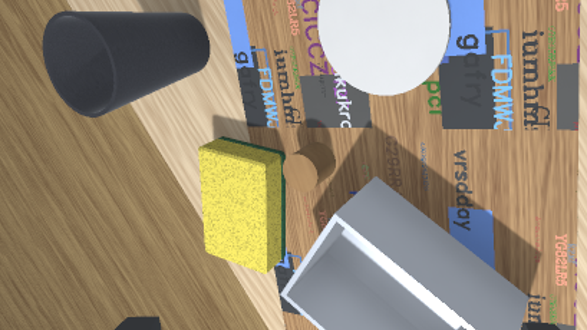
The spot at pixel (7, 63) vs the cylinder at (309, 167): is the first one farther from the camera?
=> yes
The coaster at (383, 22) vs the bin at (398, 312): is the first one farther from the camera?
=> no
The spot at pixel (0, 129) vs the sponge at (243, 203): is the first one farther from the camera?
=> yes
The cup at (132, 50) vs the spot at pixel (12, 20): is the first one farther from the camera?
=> no
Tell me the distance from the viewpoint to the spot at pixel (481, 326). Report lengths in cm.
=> Depth: 31.5cm.
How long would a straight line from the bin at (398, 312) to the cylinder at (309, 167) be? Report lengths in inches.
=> Estimated: 5.8in.
